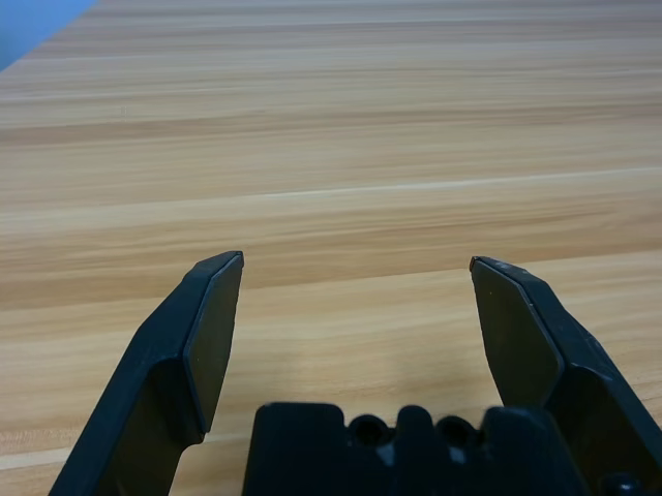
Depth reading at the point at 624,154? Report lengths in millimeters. 329
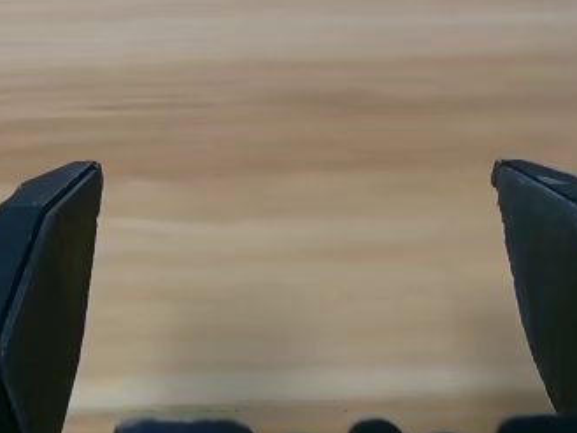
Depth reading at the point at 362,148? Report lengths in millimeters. 233
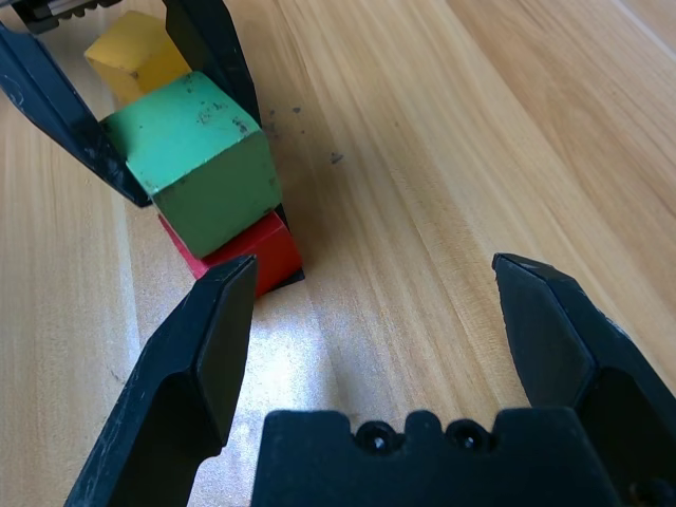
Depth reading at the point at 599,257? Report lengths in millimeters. 180
